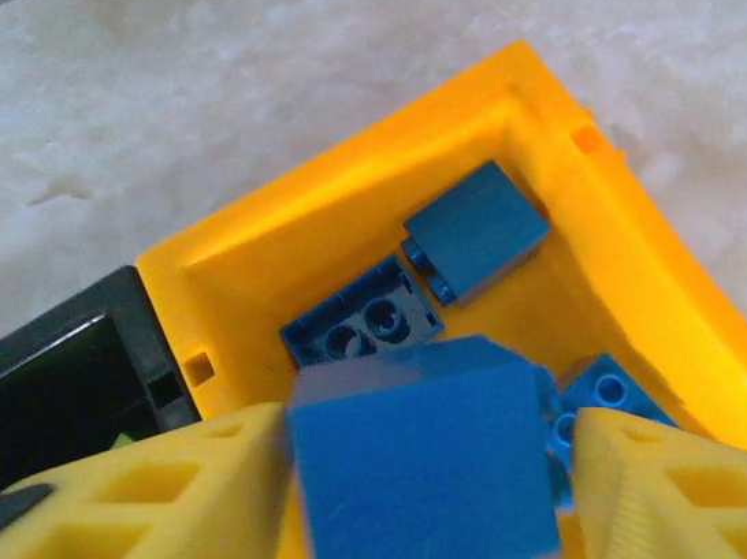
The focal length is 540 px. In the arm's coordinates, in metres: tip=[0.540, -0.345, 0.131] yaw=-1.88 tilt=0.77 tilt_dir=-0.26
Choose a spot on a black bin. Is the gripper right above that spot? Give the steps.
Black bin: pixel (70, 375)
Where the gripper would land: (433, 433)
Offset right in the image ≈ -0.105 m
Offset up in the image ≈ 0.012 m
Image right, in the arm's axes = (cos(yaw), sin(yaw)) = (cos(-1.88), sin(-1.88)) = (-0.304, -0.953)
Image up, in the arm's axes = (-sin(yaw), cos(yaw)) = (0.953, -0.304)
Move = offset right × image right + offset up × image up = -0.105 × (-0.304, -0.953) + 0.012 × (0.953, -0.304) = (0.043, 0.096) m
Goal = tip + move = (0.540, -0.345) + (0.043, 0.096) = (0.583, -0.249) m
Length of the move = √(0.043² + 0.096²) = 0.105 m
Lined up (within 0.02 m)? 0.105 ≥ 0.02, so no
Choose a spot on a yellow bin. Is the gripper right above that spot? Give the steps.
Yellow bin: pixel (642, 275)
Where the gripper would land: (433, 433)
Offset right in the image ≈ 0.053 m
Offset up in the image ≈ 0.037 m
Image right, in the arm's axes = (cos(yaw), sin(yaw)) = (cos(-1.88), sin(-1.88)) = (-0.304, -0.953)
Image up, in the arm's axes = (-sin(yaw), cos(yaw)) = (0.953, -0.304)
Move = offset right × image right + offset up × image up = 0.053 × (-0.304, -0.953) + 0.037 × (0.953, -0.304) = (0.019, -0.062) m
Goal = tip + move = (0.540, -0.345) + (0.019, -0.062) = (0.559, -0.407) m
Length of the move = √(0.019² + (-0.062)²) = 0.065 m
Lined up (within 0.02 m)? 0.065 ≥ 0.02, so no
